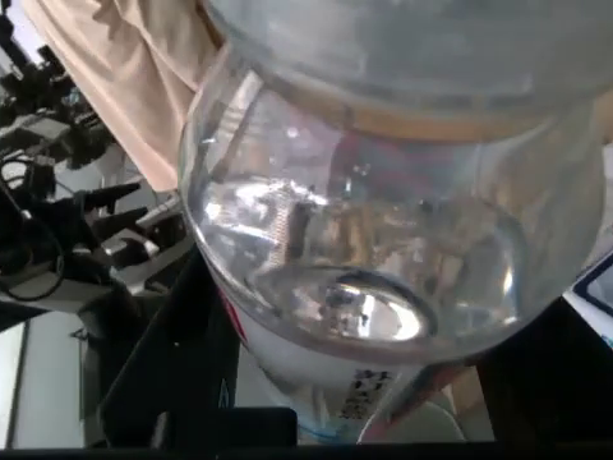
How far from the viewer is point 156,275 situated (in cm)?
181.9

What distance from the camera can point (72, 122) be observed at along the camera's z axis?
1357 mm

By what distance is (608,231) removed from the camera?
1.900ft

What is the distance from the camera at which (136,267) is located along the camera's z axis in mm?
1871

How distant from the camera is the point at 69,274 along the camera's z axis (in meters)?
0.54

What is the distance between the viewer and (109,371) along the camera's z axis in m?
0.55

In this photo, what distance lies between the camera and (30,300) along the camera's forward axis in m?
0.50

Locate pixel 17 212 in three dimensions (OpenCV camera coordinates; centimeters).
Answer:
(-36.0, -2.2, 52.1)

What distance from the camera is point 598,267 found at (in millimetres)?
571

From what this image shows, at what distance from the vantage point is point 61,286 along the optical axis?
0.53 metres
